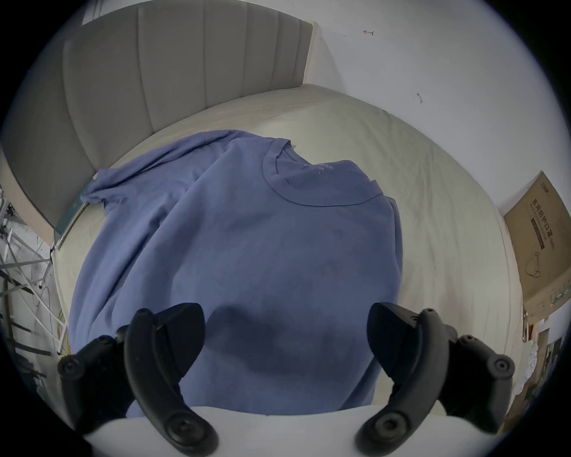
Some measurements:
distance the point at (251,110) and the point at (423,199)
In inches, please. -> My estimate is 16.8 inches.
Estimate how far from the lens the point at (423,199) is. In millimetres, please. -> Roughly 243 millimetres.
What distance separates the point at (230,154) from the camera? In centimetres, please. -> The camera is 21.4 centimetres from the point at (230,154).
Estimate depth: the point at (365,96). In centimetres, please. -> I'd estimate 61.7 centimetres.
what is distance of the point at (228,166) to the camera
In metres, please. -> Its depth is about 0.201 metres.
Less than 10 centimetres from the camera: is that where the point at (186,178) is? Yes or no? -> No.
